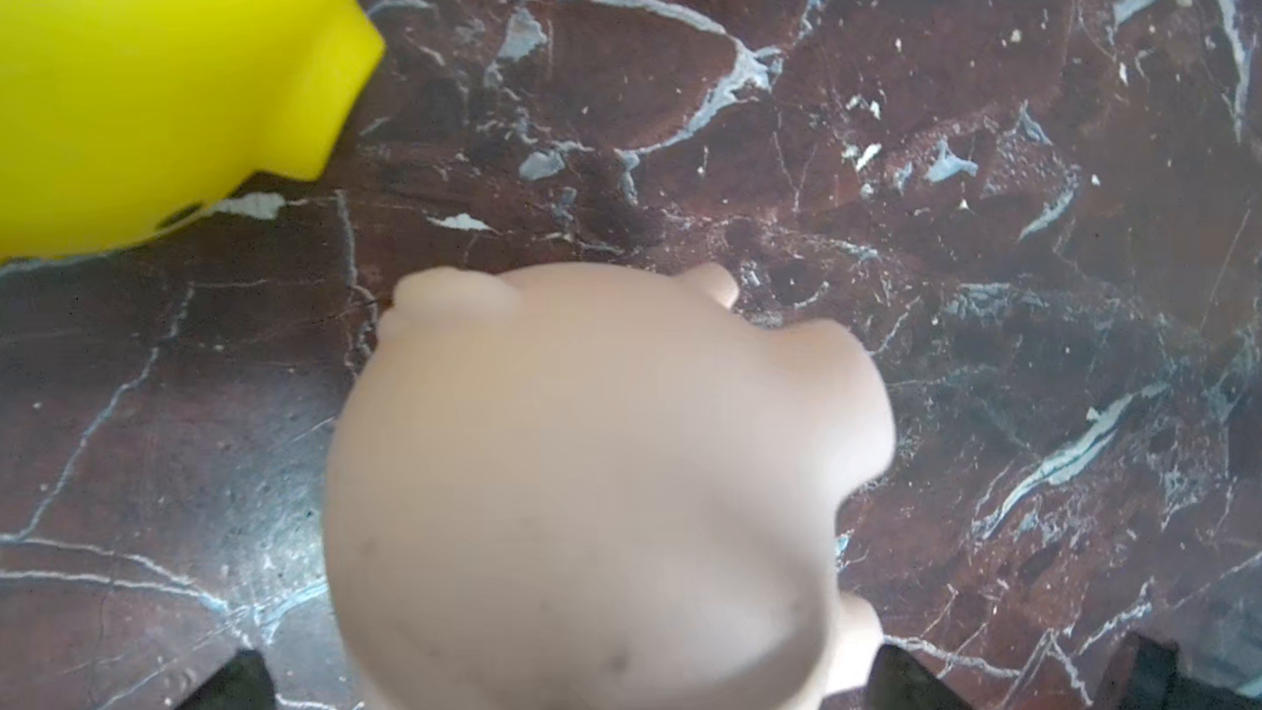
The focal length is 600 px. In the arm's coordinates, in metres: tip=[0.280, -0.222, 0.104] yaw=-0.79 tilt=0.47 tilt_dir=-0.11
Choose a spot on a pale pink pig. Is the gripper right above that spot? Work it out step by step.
Pale pink pig: pixel (593, 540)
Spot straight below the gripper: (567, 672)
Offset right in the image ≈ 0.001 m
Offset up in the image ≈ 0.025 m
Image right, in the arm's axes = (cos(yaw), sin(yaw)) = (cos(-0.79), sin(-0.79)) = (0.704, -0.710)
Image up, in the arm's axes = (-sin(yaw), cos(yaw)) = (0.710, 0.704)
Move = offset right · image right + offset up · image up = 0.001 · (0.704, -0.710) + 0.025 · (0.710, 0.704) = (0.018, 0.017) m
Target = tip + move = (0.280, -0.222) + (0.018, 0.017) = (0.298, -0.205) m
Length of the move = √(0.018² + 0.017²) = 0.025 m
Lined up (within 0.02 m)? 0.025 ≥ 0.02, so no
